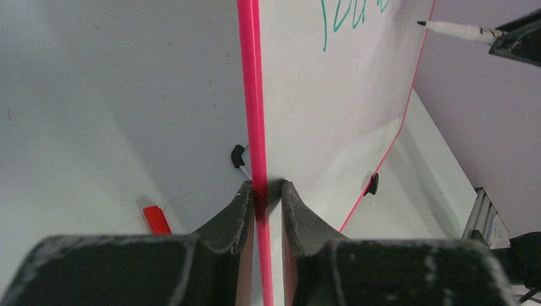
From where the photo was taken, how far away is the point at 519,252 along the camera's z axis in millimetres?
464

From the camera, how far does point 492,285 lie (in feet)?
0.103

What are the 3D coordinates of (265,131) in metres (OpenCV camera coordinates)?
(-0.003, -0.009, 0.119)

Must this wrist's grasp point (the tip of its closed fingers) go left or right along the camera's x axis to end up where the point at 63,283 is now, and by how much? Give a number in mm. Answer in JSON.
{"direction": "left", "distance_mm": 23}

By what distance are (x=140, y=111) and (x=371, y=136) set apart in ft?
0.760

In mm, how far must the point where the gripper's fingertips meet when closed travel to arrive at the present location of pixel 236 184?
144

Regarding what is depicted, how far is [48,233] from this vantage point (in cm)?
18.3

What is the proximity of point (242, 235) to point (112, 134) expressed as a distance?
0.204m

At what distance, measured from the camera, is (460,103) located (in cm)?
72.3

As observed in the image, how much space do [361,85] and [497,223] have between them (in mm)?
754

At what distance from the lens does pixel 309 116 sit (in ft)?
0.488

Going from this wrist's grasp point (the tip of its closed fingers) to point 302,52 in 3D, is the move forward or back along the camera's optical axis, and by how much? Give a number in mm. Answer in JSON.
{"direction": "back", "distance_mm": 26}

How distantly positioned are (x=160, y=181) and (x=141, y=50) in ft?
0.477

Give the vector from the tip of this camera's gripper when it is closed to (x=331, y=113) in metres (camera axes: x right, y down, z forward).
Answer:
(0.039, -0.044, 0.024)

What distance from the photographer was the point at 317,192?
199mm

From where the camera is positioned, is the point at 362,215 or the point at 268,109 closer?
the point at 268,109

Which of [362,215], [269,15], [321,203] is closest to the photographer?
[269,15]

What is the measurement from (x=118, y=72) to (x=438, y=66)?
0.772m

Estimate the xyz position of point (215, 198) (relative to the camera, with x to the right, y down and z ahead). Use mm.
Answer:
(-55, 44, 267)

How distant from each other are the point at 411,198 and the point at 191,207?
1.344 feet

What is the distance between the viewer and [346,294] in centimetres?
3.2

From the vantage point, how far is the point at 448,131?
0.761 metres

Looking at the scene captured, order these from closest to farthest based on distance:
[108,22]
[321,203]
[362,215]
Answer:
[321,203]
[108,22]
[362,215]

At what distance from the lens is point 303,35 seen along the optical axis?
12.0cm

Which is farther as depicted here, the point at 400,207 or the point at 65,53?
the point at 400,207

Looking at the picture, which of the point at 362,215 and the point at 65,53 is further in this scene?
the point at 362,215

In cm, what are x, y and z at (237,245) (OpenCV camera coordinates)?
(-0.9, 2.3, 6.8)
